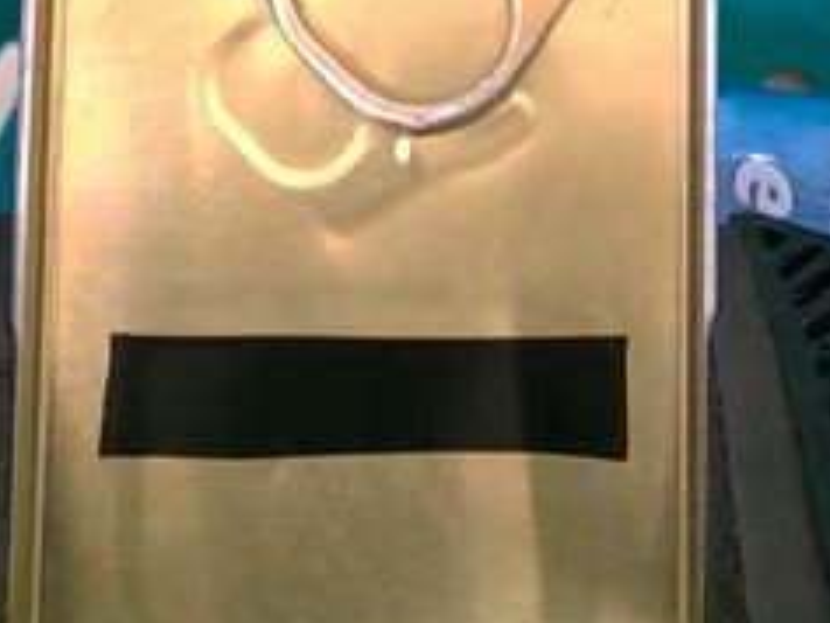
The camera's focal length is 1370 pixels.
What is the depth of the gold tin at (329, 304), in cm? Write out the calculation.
Real size ≈ 5.7 cm
Opposite edges: (20, 298), (706, 312)
Size in the image = √((706 - 20)² + (312 - 298)²) = 686 px
Depth = focal length · real size / size in the image = 1370 · 5.7 / 686 = 11.4 cm
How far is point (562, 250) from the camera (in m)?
0.115
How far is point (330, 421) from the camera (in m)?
0.114
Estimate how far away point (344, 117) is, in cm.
11.6
